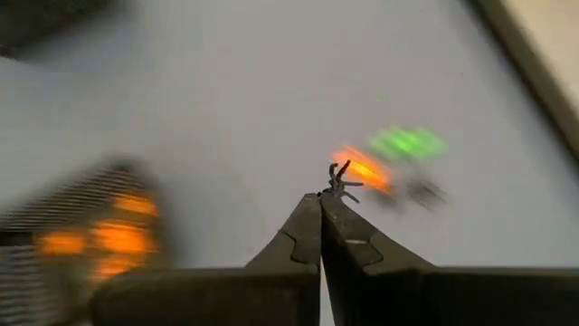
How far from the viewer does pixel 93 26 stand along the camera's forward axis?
0.310 metres

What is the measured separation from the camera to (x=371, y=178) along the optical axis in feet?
0.911

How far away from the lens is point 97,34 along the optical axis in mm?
308

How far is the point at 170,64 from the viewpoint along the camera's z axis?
30.1 centimetres

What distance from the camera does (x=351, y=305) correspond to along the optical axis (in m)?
0.069

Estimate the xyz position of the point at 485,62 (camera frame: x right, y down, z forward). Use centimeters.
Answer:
(20.1, -10.0, 29.6)

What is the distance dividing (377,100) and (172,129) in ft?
0.674

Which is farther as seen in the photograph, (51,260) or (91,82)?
(91,82)

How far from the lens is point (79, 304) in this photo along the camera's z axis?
0.849ft

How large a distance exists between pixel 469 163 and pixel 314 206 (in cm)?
25.2

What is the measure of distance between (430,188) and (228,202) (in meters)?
0.191

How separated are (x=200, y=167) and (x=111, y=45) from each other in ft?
0.536

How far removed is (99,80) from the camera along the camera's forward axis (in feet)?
0.983

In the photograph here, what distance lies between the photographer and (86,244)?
268 millimetres

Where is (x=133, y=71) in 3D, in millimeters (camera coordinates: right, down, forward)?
(-160, -92, 300)

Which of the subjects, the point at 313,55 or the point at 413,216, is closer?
the point at 413,216

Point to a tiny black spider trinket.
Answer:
(337, 184)
